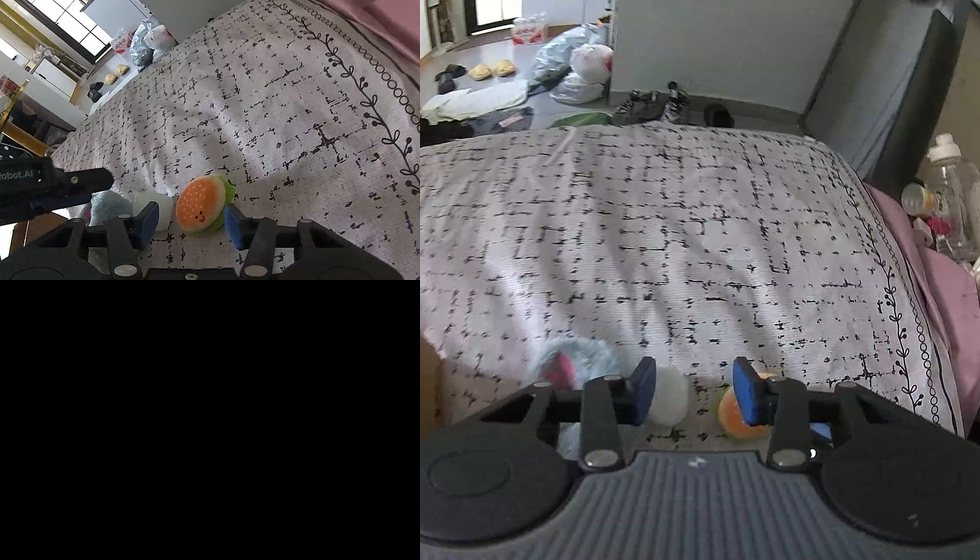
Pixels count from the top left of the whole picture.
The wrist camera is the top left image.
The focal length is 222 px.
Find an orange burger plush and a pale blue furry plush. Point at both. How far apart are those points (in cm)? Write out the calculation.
Orange burger plush: at (201, 206), depth ≈ 18.5 cm
Pale blue furry plush: at (109, 204), depth ≈ 22.5 cm
Offset across the image ≈ 9.8 cm
Depth offset = 22.5 - 18.5 = 4.0 cm
Total distance = sqrt(offset across the image^2 + depth offset^2) = sqrt(9.8^2 + 4.0^2) = 10.6 cm
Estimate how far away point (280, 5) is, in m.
0.288
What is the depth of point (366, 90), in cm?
15.3
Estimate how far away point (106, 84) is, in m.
2.044
